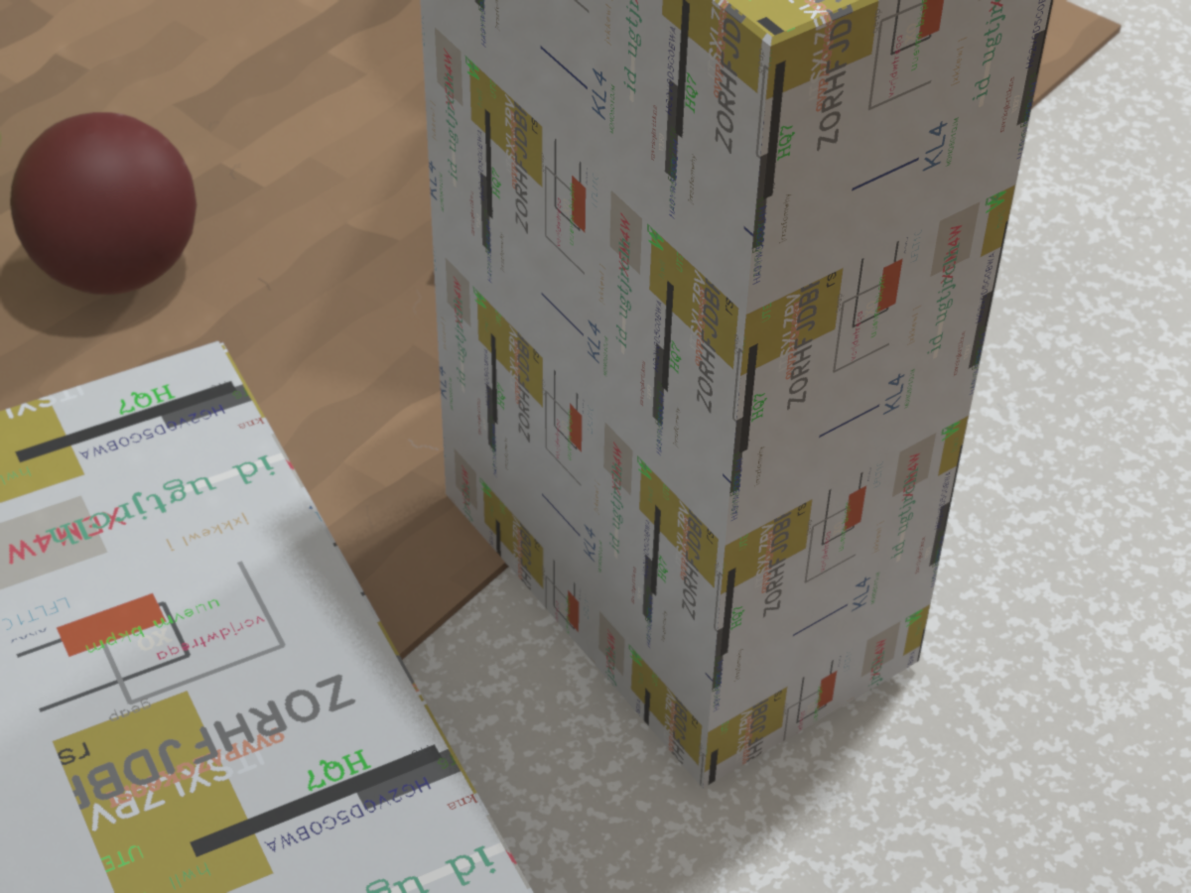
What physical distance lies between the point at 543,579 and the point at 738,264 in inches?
5.56

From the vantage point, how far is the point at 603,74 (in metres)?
0.344

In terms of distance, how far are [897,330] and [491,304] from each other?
0.089 m

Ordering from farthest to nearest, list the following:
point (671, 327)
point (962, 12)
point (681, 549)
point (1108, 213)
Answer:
point (1108, 213)
point (681, 549)
point (671, 327)
point (962, 12)

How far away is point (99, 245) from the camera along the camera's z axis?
1.650ft

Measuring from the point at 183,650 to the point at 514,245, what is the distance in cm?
10.9

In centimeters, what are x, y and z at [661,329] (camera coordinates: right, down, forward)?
(1.1, -2.0, 36.4)

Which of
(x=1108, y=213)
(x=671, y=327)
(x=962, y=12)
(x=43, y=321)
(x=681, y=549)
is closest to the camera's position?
(x=962, y=12)

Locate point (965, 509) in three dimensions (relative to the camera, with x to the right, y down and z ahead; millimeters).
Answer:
(85, 14, 490)

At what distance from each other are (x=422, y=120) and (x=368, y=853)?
245 millimetres

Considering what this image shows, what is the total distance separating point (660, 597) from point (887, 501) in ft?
0.154

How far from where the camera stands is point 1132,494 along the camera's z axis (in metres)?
0.494

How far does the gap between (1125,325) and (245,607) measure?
233 mm

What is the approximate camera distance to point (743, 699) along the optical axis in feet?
1.373

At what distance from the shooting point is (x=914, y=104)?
330 mm

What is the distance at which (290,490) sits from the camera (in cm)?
46.4

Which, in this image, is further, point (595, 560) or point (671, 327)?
point (595, 560)

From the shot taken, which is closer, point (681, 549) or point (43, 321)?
point (681, 549)

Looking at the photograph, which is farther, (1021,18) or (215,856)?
(215,856)

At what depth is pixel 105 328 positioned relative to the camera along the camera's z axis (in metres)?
0.523

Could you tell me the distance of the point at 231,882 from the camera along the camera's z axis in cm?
39.6

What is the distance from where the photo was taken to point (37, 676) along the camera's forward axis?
0.428 metres

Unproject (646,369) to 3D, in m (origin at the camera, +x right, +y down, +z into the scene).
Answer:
(0.009, -0.013, 0.375)
